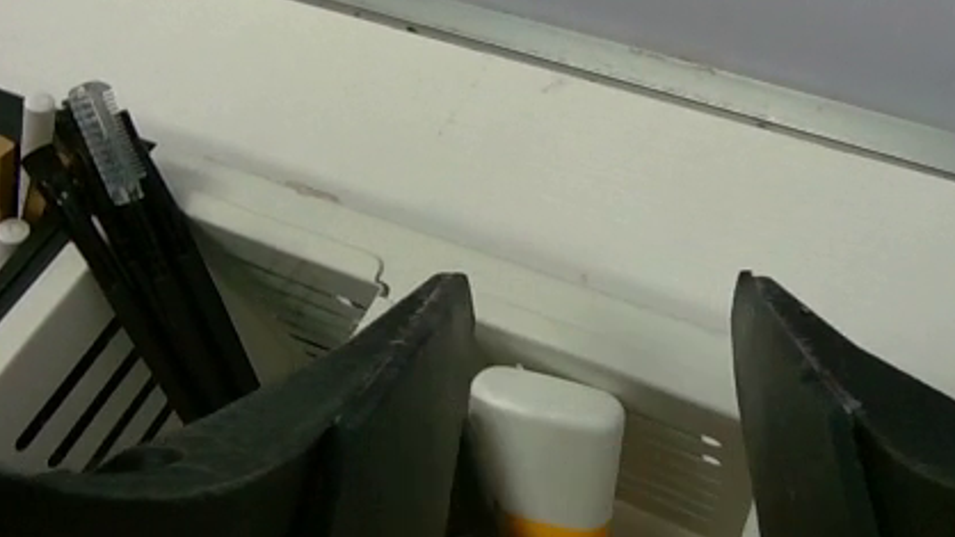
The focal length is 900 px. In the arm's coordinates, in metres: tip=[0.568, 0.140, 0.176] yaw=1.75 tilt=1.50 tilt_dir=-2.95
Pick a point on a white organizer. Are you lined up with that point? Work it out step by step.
White organizer: at (53, 394)
Spot straight below the gripper: (625, 415)
Error right in the picture ~ -0.139 m
Error up in the picture ~ 0.011 m
Picture right, in the arm's axes = (cos(yaw), sin(yaw)) = (cos(1.75), sin(1.75)) = (-0.178, 0.984)
Picture up, in the arm's axes = (-sin(yaw), cos(yaw)) = (-0.984, -0.178)
Move = error right * picture right + error up * picture up = -0.139 * (-0.178, 0.984) + 0.011 * (-0.984, -0.178) = (0.014, -0.139) m
Target = tip + move = (0.568, 0.140) + (0.014, -0.139) = (0.582, 0.001) m
Distance to move = sqrt(0.014**2 + (-0.139)**2) = 0.140 m
Lined up (within 0.02 m)? 0.140 >= 0.02, so no
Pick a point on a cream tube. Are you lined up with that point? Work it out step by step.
Cream tube: at (547, 433)
Spot straight below the gripper: (625, 415)
Error right in the picture ~ -0.016 m
Error up in the picture ~ -0.004 m
Picture right, in the arm's axes = (cos(yaw), sin(yaw)) = (cos(1.75), sin(1.75)) = (-0.178, 0.984)
Picture up, in the arm's axes = (-sin(yaw), cos(yaw)) = (-0.984, -0.178)
Move = error right * picture right + error up * picture up = -0.016 * (-0.178, 0.984) + (-0.004) * (-0.984, -0.178) = (0.007, -0.015) m
Target = tip + move = (0.568, 0.140) + (0.007, -0.015) = (0.575, 0.125) m
Distance to move = sqrt(0.007**2 + (-0.015)**2) = 0.017 m
Lined up (within 0.02 m)? 0.017 < 0.02, so yes
